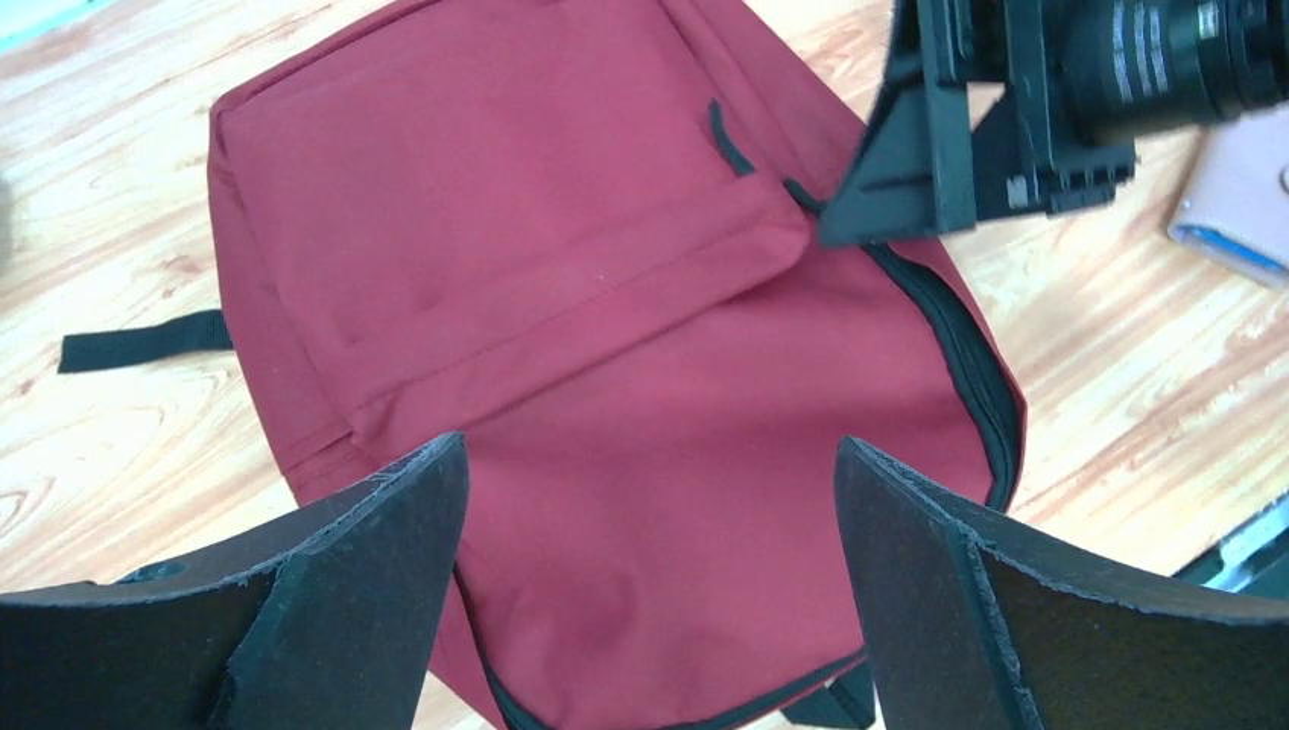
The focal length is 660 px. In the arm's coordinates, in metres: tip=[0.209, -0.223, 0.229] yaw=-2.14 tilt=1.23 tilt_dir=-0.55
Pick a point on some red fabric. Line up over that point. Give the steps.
Red fabric: pixel (517, 274)
Going straight down, the gripper lands at: (667, 522)
Error right in the image ≈ -0.071 m
Error up in the image ≈ 0.115 m
Image right, in the arm's axes = (cos(yaw), sin(yaw)) = (cos(-2.14), sin(-2.14)) = (-0.539, -0.842)
Image up, in the arm's axes = (-sin(yaw), cos(yaw)) = (0.842, -0.539)
Move = error right × image right + error up × image up = -0.071 × (-0.539, -0.842) + 0.115 × (0.842, -0.539) = (0.135, -0.002) m
Target = tip + move = (0.209, -0.223) + (0.135, -0.002) = (0.344, -0.225) m
Distance to move = √(0.135² + (-0.002)²) = 0.135 m
Lined up to begin with (within 0.02 m)? 0.135 ≥ 0.02, so no
